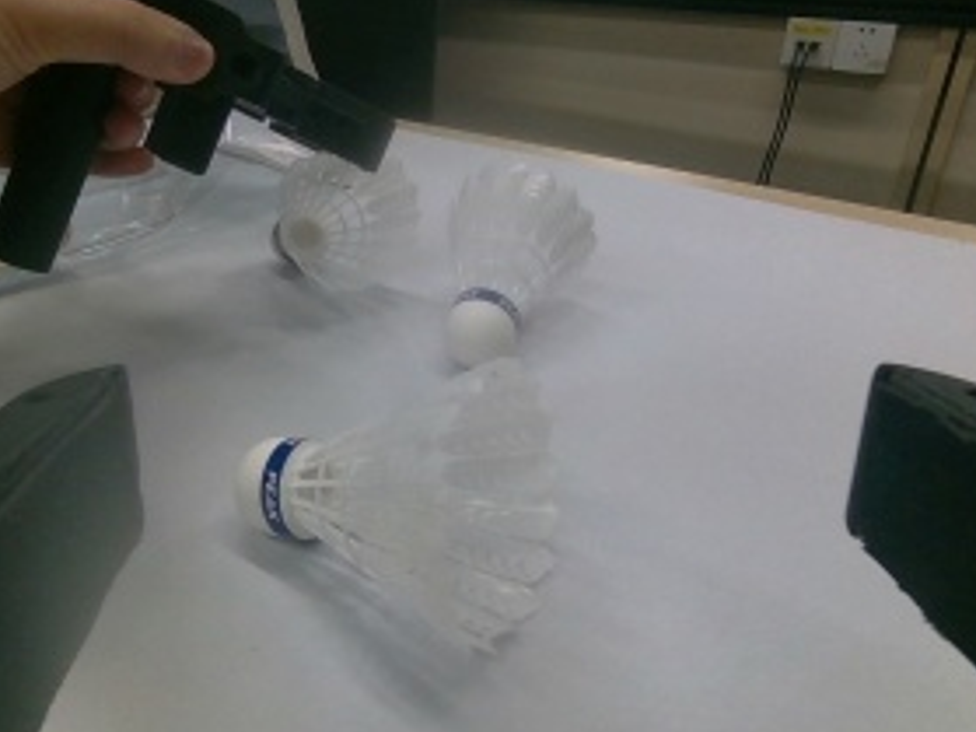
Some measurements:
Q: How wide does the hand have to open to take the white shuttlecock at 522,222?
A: The white shuttlecock at 522,222: about 5.0 centimetres.
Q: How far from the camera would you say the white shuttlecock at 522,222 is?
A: Close to 28.9 centimetres.
